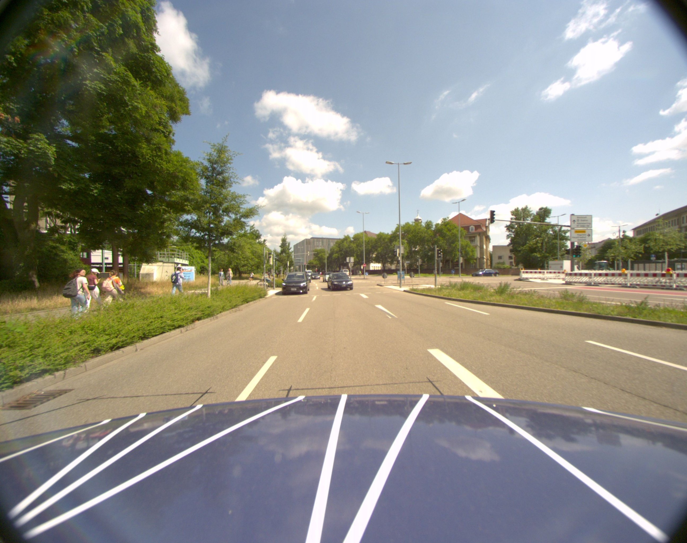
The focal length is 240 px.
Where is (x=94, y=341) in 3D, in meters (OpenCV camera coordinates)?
(-4.93, 1.32, 4.74)

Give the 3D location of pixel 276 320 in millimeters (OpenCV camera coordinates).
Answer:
(-2518, 1686, 8829)

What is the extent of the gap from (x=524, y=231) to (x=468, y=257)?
20926 millimetres

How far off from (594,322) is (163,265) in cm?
2873

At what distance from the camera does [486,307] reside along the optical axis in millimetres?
9511

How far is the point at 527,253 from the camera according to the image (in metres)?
73.4

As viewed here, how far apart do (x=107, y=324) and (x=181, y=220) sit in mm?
5443

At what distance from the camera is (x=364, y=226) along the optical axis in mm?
44976

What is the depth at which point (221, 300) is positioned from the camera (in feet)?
34.9

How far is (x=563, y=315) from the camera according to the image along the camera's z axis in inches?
285

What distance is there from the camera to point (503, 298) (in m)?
11.2

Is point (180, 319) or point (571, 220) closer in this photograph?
point (180, 319)

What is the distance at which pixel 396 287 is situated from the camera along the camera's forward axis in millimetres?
21565

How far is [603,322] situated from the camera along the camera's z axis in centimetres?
639

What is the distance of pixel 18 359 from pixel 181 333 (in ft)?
10.1

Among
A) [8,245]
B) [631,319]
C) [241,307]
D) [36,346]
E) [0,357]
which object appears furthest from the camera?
[8,245]

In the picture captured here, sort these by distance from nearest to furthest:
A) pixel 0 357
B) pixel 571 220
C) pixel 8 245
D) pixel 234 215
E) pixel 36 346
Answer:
pixel 0 357 → pixel 36 346 → pixel 234 215 → pixel 8 245 → pixel 571 220

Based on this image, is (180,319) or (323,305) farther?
(323,305)

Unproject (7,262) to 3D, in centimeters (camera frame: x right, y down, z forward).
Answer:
(-2059, -72, 1473)

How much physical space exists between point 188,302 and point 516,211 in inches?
3803

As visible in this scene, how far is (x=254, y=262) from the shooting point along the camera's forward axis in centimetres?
4425

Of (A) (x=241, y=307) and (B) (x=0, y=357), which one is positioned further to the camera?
(A) (x=241, y=307)

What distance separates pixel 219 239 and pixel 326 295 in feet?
27.8
